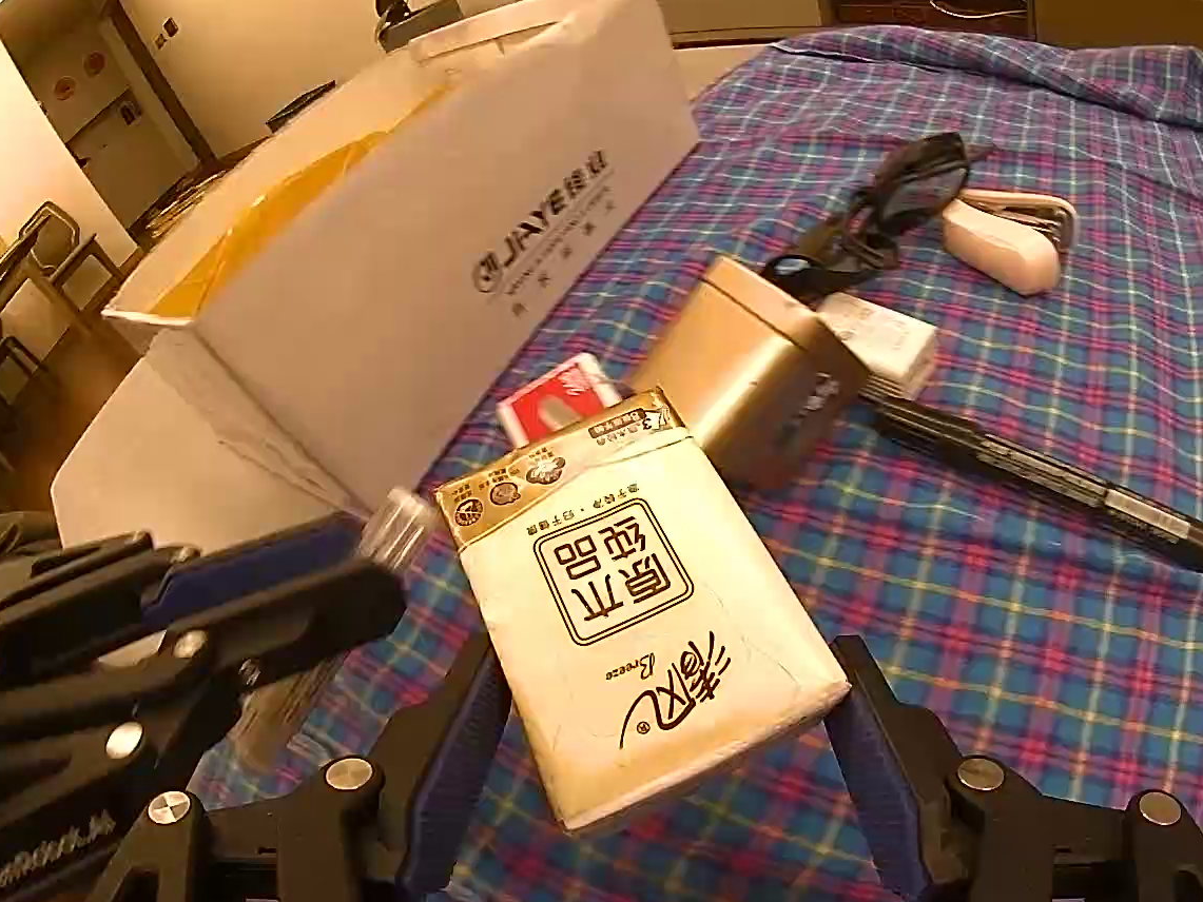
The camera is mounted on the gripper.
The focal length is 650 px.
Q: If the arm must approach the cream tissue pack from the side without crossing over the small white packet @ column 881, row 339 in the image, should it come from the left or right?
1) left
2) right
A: 1) left
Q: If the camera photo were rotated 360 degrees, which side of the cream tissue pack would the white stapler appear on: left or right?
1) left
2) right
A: 2) right
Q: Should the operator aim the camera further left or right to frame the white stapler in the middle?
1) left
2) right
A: 2) right
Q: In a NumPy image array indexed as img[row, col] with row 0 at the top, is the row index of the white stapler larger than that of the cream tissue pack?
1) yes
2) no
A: 2) no
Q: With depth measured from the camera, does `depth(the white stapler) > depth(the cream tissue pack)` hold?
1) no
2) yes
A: 2) yes
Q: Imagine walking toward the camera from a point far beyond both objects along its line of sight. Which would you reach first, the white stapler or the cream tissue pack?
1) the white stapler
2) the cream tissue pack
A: 1) the white stapler
